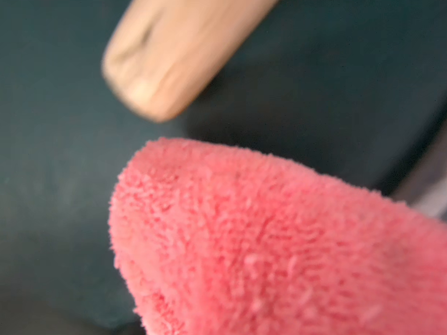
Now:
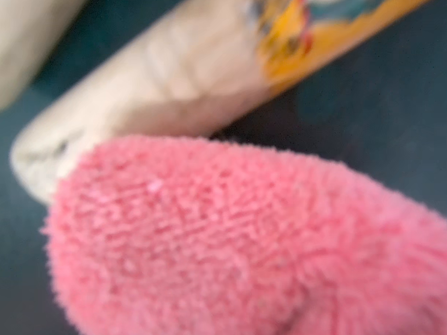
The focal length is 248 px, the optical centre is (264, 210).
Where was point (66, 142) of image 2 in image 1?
moved
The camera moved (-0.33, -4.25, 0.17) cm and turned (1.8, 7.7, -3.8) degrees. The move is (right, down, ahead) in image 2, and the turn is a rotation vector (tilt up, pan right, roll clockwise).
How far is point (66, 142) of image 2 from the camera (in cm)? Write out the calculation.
In image 1: it moved, so can't triangulate
Depth by eye ≈ 5.8 cm
